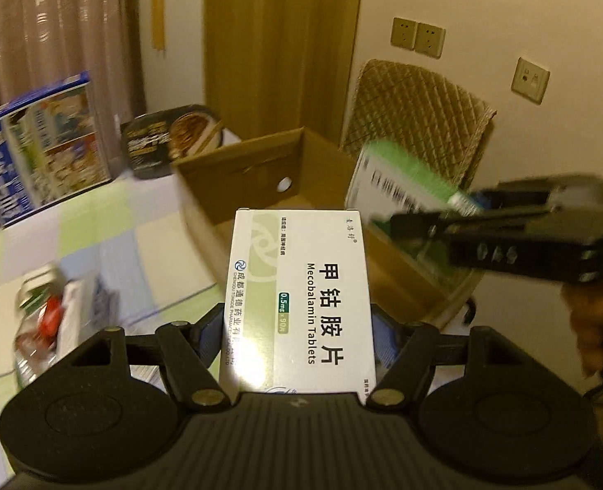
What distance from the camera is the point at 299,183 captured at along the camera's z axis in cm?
52.0

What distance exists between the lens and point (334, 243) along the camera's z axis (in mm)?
146

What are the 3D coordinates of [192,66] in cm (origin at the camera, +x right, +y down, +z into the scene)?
(-27.9, -45.6, 65.6)

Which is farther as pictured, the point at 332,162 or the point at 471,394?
the point at 332,162

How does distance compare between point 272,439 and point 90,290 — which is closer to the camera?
point 272,439

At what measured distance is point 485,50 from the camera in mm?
530

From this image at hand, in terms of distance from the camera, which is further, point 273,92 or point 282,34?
point 273,92

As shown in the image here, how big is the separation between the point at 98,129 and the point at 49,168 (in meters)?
0.122

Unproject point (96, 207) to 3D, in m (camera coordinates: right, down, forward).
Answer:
(-0.376, -0.066, 0.473)

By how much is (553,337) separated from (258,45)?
1138 mm

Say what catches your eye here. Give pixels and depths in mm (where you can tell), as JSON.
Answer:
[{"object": "checked table", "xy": [98, 244], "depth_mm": 413}, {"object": "open cardboard box", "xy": [263, 166], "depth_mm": 445}, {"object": "white tablet box", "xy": [300, 302], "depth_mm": 132}, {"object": "green box", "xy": [403, 183]}]

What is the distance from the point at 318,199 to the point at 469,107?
0.453 meters

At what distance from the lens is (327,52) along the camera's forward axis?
0.784 meters

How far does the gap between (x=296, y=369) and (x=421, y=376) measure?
2.41 inches

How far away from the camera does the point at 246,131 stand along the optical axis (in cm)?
80.0

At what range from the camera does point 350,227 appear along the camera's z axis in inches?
5.95

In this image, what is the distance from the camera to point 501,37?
1.570 ft

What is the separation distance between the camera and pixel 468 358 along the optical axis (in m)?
0.072
